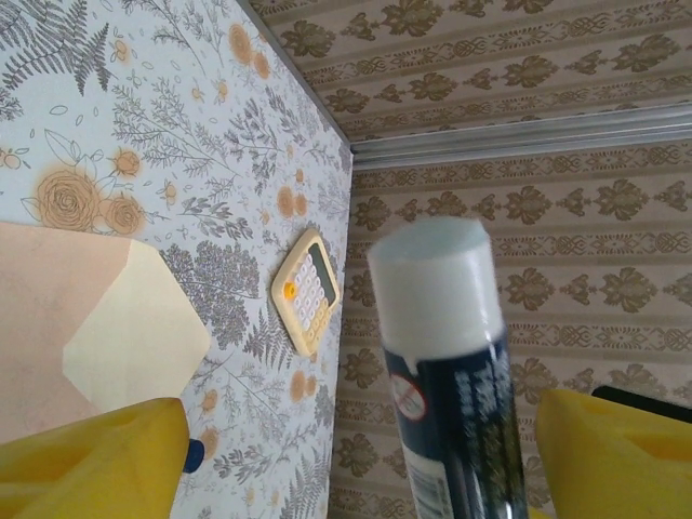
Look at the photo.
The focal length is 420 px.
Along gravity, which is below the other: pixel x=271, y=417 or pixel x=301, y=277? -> Pixel x=271, y=417
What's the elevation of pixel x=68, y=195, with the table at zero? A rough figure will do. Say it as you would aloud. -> Zero centimetres
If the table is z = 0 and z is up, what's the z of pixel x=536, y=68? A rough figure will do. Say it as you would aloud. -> Thirty centimetres
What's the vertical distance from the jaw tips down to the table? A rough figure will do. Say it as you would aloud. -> Twenty-three centimetres
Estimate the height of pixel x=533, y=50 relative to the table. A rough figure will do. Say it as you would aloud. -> Thirty centimetres
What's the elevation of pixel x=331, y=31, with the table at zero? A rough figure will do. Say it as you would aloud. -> Six centimetres
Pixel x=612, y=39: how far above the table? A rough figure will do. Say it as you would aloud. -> Thirty-nine centimetres
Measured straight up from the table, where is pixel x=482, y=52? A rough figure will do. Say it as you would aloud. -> Twenty-three centimetres
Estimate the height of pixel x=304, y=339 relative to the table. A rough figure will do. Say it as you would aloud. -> Two centimetres
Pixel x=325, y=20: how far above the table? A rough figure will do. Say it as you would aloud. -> Six centimetres
